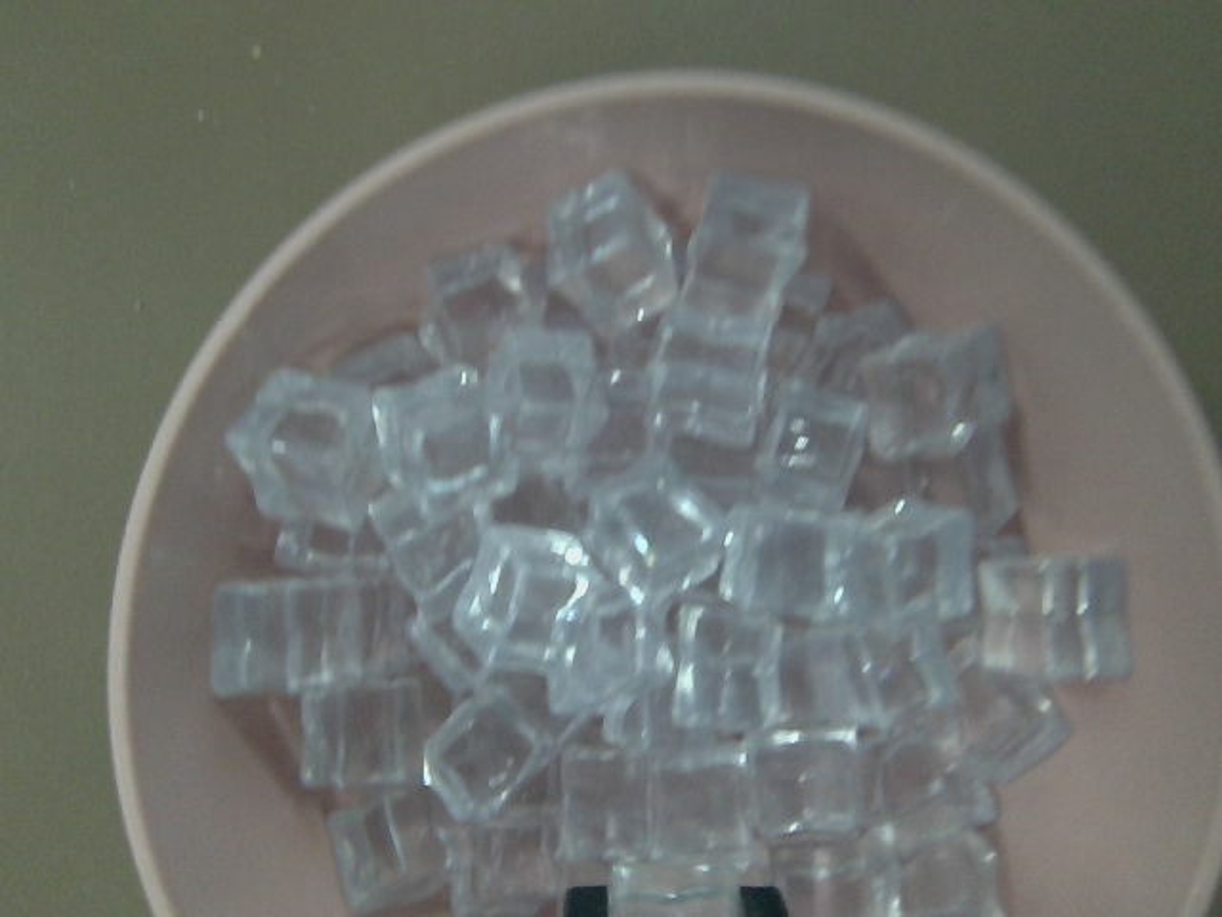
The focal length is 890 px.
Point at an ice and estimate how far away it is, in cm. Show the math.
Location: (302, 444)
Edges: (225, 437), (377, 457)
Size in pixels = √((377 - 225)² + (457 - 437)²) = 153 px
Real size ≈ 3.0 cm
Distance from the camera = focal length · real size / size in pixels = 890 · 3.0 / 153 = 17.5 cm
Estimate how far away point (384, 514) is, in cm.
19.3
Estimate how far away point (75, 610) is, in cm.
25.5
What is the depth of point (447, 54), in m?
0.268
